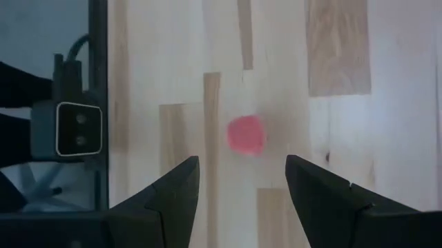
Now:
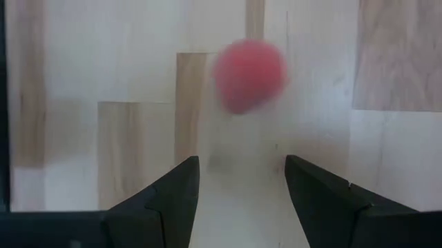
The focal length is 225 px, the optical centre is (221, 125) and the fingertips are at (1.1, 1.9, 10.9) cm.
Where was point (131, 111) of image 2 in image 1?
[178, 110]
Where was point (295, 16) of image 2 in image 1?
[270, 49]
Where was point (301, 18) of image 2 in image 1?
[274, 50]
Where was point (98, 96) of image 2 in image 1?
[158, 100]
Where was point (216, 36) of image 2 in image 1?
[226, 62]
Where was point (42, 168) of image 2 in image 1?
[127, 152]
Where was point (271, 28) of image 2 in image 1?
[256, 57]
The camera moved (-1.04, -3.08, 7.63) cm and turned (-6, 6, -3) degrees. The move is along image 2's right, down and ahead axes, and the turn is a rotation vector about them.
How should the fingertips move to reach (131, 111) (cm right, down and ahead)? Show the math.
In image 1: (178, 110)
Lens distortion: small
With the camera's turn undone = (178, 110) rotated by (6, -6, 3) degrees = (154, 82)
Shift in y = 82 - 111 = -29 px
Pixels from centre = 82 - 125 = -43 px
Depth = (focal length * move down - pixels from centre * move ahead) / shift = (225 * (-3.08) - (-43) * 7.63) / (-29) = (-693 - (-328.09)) / (-29) = -364.91 / (-29) = 12.6 cm
Right of the camera = (x - centre x) * depth / focal length = (131 - 221) * 12.6 / 225 = -5.0 cm
Down from the camera = (y - centre y) * depth / focal length = (111 - 125) * 12.6 / 225 = -0.8 cm
Offset = (right, down, depth) - fingertips = (-5.0, -0.8, 12.6) - (1.1, 1.9, 10.9) = (-6.1, -2.7, 1.7) cm
Would the fingertips close on that exact spot? no
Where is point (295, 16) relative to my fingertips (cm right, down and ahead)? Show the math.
In image 1: (270, 49)
Lens distortion: small
With the camera's turn undone = (270, 49) rotated by (6, -6, 3) degrees = (252, 26)
Shift in x = 252 - 295 = -43 px
Pixels from centre = 252 - 221 = 31 px
Depth = (focal length * move right - pixels from centre * move ahead) / shift = (225 * (-1.04) - 31 * 7.63) / (-43) = (-234 - 236.53) / (-43) = -470.53 / (-43) = 10.9 cm
Right of the camera = (x - centre x) * depth / focal length = (295 - 221) * 10.9 / 225 = 3.6 cm
Down from the camera = (y - centre y) * depth / focal length = (16 - 125) * 10.9 / 225 = -5.3 cm
Offset = (right, down, depth) - fingertips = (3.6, -5.3, 10.9) - (1.1, 1.9, 10.9) = (2.5, -7.2, 0.0) cm
Would the fingertips close on that exact spot? no
